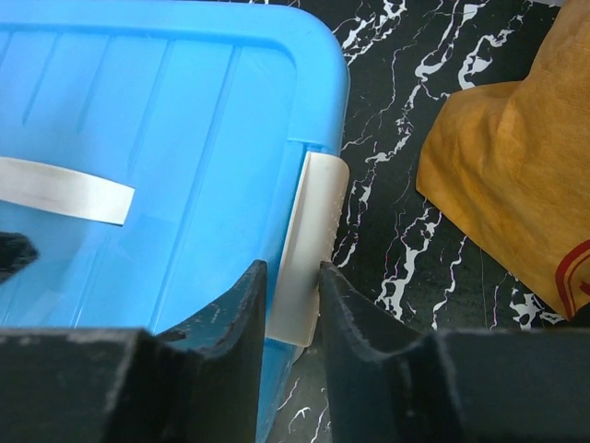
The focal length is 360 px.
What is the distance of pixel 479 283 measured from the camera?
299 millimetres

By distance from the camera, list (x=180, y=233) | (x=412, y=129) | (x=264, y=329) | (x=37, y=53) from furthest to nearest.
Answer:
(x=412, y=129)
(x=37, y=53)
(x=180, y=233)
(x=264, y=329)

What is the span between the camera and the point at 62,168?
19.4cm

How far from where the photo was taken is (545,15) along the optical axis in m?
0.34

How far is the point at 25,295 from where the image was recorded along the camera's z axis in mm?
183

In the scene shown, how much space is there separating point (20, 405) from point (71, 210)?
0.19 m

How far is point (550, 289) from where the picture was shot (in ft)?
0.83

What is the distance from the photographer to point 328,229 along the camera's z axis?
0.15m

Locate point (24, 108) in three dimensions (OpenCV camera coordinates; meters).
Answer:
(-0.164, -0.070, 0.214)

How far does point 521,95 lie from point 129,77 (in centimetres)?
21.5

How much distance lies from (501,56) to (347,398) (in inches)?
14.89

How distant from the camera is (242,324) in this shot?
8.4 centimetres

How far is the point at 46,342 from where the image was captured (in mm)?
34

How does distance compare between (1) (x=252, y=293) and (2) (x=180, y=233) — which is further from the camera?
(2) (x=180, y=233)

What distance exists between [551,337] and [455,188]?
10.78 inches

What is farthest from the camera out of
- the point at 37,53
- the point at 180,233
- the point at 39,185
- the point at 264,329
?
the point at 37,53

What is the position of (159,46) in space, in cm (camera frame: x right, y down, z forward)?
(-7.8, -9.9, 19.9)

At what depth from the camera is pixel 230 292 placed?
4.23 inches

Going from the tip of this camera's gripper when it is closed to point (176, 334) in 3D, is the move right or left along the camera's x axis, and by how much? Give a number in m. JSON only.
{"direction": "left", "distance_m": 0.024}

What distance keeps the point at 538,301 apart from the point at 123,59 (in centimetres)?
34.1

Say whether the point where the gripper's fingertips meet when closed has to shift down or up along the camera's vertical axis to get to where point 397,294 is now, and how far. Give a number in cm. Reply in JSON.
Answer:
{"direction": "down", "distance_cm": 4.1}

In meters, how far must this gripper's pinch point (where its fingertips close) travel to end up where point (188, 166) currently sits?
0.08

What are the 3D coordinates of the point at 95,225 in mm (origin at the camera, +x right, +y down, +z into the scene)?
(-104, 0, 183)

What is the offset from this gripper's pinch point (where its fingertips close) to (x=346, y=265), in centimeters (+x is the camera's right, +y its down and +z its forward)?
(4.5, 1.7, 18.1)

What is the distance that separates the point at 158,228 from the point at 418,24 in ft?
1.12

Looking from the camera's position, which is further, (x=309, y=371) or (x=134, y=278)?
(x=309, y=371)
